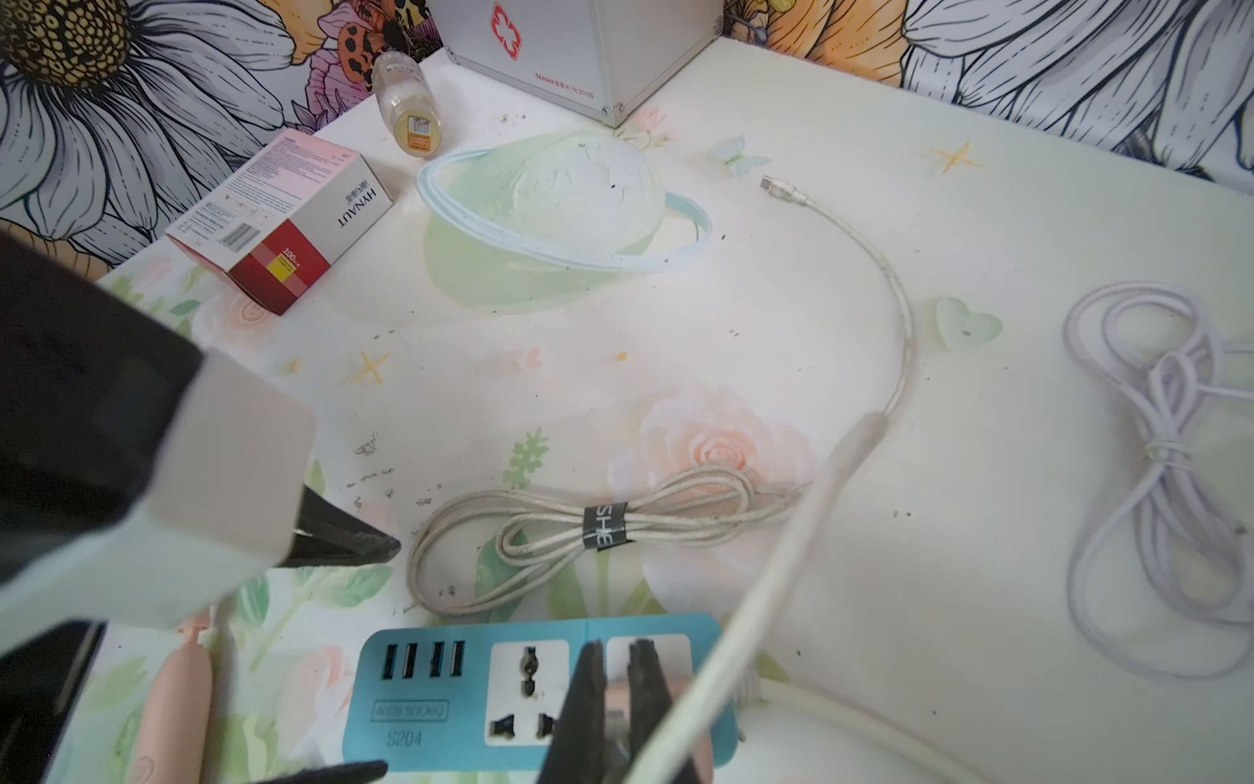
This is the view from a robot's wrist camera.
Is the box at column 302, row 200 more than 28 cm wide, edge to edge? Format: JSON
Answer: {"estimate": false}
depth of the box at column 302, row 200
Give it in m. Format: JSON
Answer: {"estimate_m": 0.328}
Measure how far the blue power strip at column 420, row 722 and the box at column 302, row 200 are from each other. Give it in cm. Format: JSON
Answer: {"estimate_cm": 34.1}
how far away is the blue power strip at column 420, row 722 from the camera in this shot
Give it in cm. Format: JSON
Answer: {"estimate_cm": 17.7}
